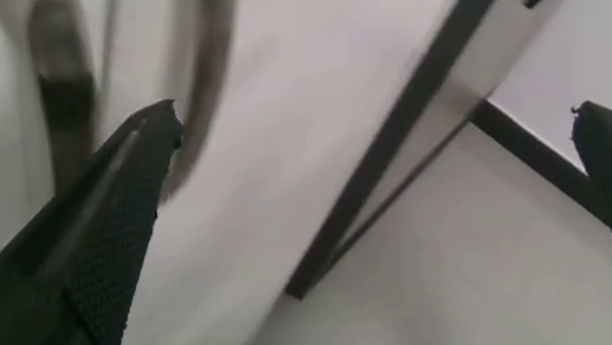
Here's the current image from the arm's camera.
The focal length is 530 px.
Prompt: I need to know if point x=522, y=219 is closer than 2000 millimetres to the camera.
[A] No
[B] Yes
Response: [B]

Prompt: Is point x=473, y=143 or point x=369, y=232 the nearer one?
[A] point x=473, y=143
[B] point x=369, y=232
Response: [B]

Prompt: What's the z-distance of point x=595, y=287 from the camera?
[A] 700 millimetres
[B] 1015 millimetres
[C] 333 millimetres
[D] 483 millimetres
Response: [B]

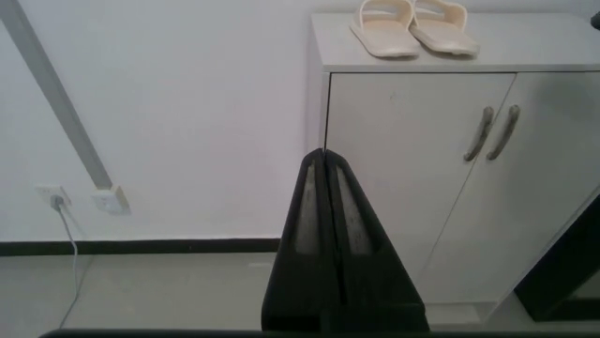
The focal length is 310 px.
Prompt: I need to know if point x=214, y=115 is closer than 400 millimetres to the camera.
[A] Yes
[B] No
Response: [B]

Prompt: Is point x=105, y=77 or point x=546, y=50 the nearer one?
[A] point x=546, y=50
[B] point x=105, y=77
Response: [A]

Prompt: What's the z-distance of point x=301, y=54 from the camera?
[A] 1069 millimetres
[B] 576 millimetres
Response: [B]

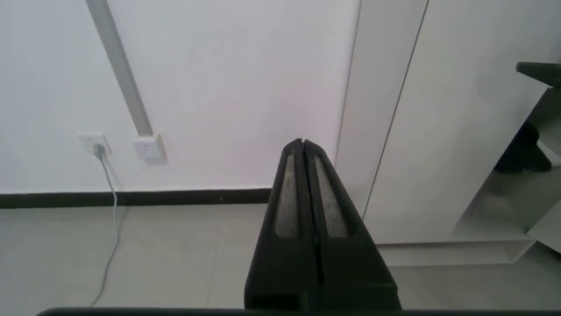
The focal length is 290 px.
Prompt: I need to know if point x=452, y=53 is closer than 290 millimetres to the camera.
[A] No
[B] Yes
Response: [A]

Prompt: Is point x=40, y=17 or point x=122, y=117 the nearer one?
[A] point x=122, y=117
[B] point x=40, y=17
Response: [B]

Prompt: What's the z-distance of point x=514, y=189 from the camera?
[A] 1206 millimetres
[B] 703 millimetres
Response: [B]

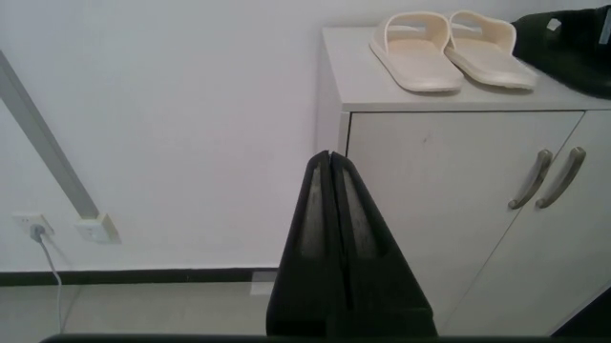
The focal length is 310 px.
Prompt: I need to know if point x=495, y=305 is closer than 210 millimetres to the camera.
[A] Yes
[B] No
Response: [B]

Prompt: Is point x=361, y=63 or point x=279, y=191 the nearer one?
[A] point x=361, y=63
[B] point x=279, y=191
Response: [A]

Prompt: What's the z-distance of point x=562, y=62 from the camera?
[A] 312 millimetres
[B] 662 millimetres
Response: [A]

